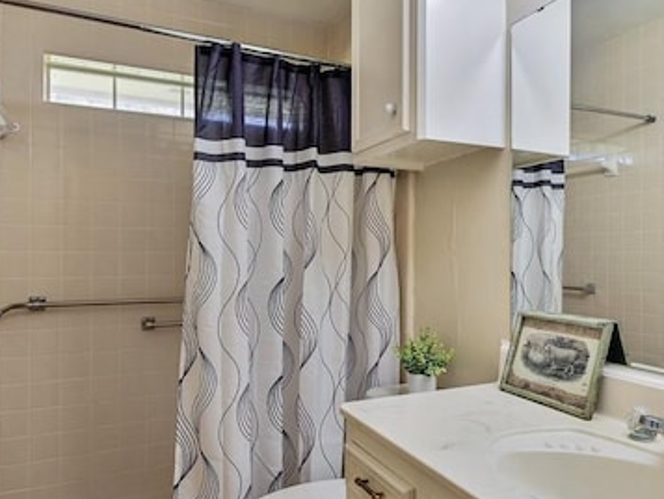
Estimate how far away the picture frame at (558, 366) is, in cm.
130.0
